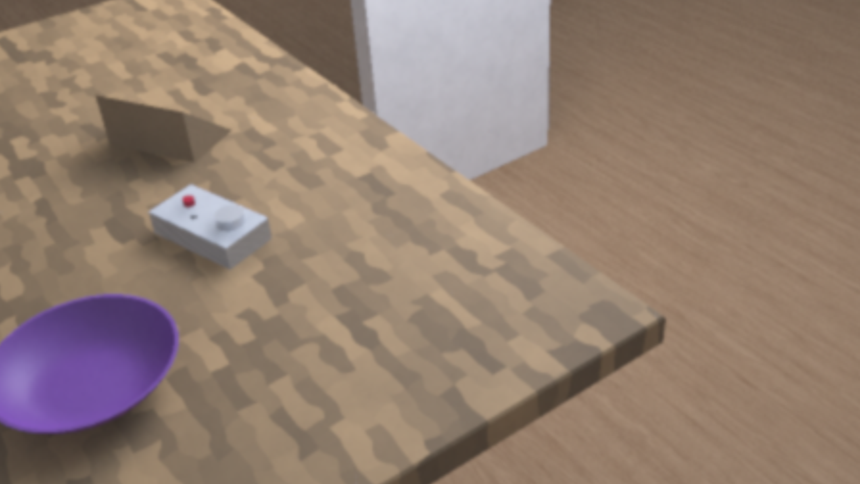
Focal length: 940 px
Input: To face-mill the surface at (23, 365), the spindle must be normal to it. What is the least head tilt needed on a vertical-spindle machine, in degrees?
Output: 38
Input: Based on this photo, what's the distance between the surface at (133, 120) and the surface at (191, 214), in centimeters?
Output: 18.0
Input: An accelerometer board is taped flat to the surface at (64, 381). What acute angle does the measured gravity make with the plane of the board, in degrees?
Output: 90
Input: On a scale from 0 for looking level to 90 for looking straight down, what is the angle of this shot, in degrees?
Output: 37
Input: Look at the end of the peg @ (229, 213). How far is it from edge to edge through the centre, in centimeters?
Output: 2.6
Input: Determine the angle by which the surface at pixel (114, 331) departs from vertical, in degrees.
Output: 58
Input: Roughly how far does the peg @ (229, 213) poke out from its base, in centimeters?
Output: 1.0
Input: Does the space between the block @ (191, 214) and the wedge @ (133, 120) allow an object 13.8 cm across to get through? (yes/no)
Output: No
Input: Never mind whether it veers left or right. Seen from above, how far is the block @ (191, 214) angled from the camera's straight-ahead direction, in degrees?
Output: 51
